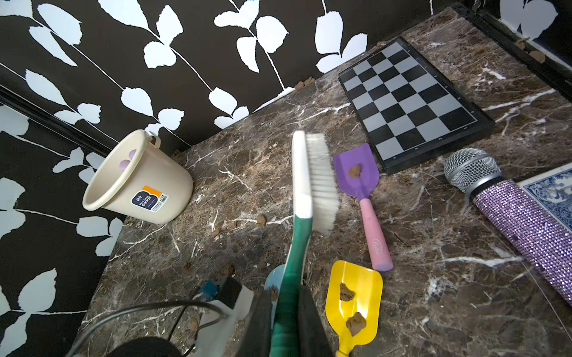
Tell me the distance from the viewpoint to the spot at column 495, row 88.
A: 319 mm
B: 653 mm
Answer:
A: 319 mm
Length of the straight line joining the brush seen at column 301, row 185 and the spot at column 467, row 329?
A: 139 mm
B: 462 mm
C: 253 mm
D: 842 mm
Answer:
C: 253 mm
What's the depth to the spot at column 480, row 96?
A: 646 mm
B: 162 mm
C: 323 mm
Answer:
C: 323 mm
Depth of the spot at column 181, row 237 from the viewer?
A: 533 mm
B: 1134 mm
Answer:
A: 533 mm
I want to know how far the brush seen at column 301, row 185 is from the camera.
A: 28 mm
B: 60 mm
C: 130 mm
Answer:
C: 130 mm
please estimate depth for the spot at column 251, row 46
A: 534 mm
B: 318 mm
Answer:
A: 534 mm
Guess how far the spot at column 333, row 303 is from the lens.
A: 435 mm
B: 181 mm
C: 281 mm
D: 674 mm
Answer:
C: 281 mm
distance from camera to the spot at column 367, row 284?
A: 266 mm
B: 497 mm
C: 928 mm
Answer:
A: 266 mm
